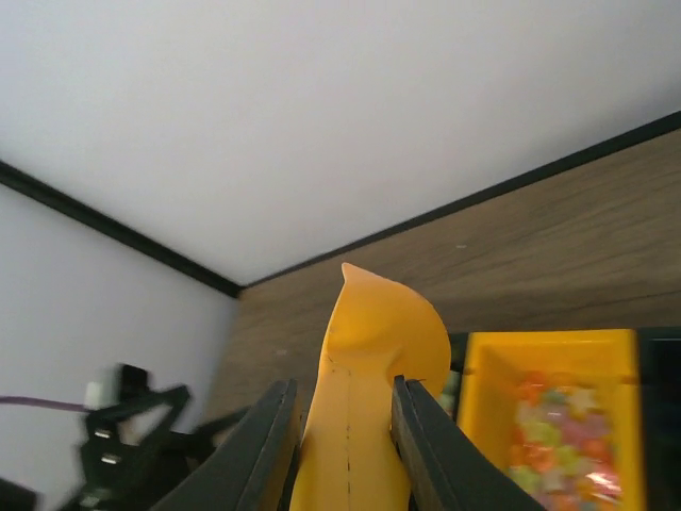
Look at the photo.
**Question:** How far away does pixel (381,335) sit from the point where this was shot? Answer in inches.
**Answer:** 4.9 inches.

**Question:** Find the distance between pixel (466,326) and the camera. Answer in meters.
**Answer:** 0.467 meters.

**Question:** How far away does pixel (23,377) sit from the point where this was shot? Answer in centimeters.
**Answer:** 67.7 centimeters.

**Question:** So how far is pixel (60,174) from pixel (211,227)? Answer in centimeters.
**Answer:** 26.9 centimeters.

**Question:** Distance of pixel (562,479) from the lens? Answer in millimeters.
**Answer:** 318 millimeters.

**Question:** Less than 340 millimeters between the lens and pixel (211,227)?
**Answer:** No.

